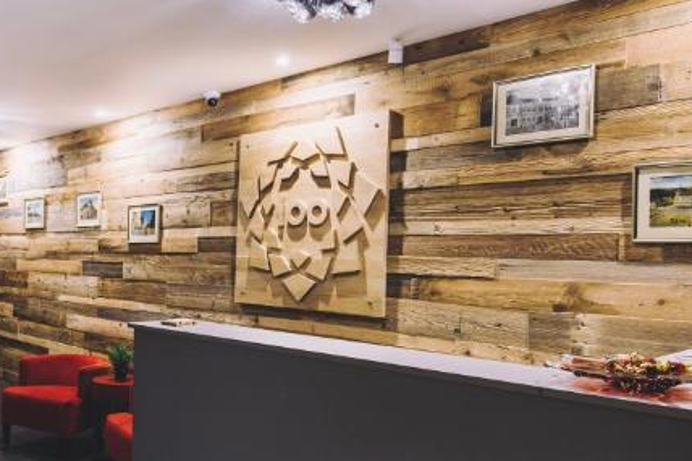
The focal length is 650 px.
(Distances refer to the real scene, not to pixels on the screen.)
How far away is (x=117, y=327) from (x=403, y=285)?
3.00 m

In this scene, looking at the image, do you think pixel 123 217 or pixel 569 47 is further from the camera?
pixel 123 217

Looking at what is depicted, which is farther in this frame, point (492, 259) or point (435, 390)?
point (492, 259)

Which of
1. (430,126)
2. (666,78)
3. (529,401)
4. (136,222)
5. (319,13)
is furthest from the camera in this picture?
(136,222)

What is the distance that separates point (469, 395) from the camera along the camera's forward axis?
1.83m

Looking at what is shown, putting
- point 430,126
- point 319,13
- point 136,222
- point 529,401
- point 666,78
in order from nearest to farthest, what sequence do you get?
1. point 529,401
2. point 319,13
3. point 666,78
4. point 430,126
5. point 136,222

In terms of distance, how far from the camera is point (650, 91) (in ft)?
11.1

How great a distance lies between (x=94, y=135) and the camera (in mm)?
6049

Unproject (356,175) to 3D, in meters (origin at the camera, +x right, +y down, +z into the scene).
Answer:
(0.01, -0.33, 4.14)

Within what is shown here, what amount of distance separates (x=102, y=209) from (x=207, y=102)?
1643mm

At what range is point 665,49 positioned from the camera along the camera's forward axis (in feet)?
11.0

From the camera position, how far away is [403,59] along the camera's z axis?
4.11 m

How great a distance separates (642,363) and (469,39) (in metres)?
2.42

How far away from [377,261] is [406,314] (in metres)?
0.35

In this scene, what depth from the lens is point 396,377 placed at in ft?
6.45

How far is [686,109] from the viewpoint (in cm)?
329

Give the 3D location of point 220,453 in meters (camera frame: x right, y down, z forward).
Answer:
(-0.50, 0.86, 2.43)

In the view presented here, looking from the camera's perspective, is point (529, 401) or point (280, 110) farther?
point (280, 110)

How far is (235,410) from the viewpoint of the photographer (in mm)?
2377

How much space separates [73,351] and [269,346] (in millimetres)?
4599

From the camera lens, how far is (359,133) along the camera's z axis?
415cm

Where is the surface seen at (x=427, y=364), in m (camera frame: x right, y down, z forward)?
(0.21, 0.40, 2.00)

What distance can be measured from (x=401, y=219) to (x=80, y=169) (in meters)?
3.71
